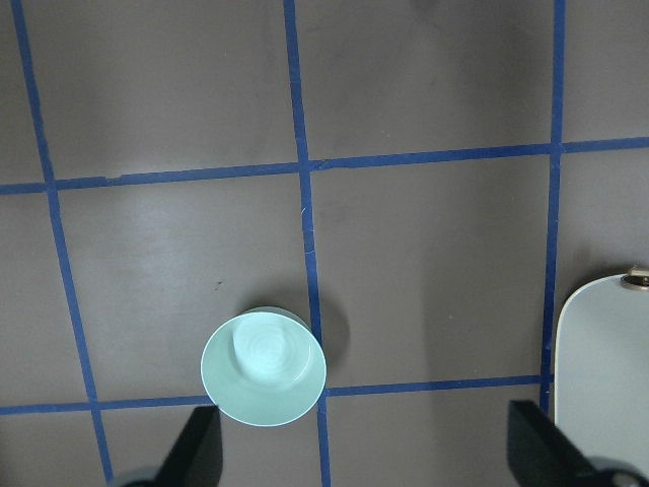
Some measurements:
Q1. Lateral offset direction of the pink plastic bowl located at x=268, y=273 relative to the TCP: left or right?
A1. I can't see the pink plastic bowl here.

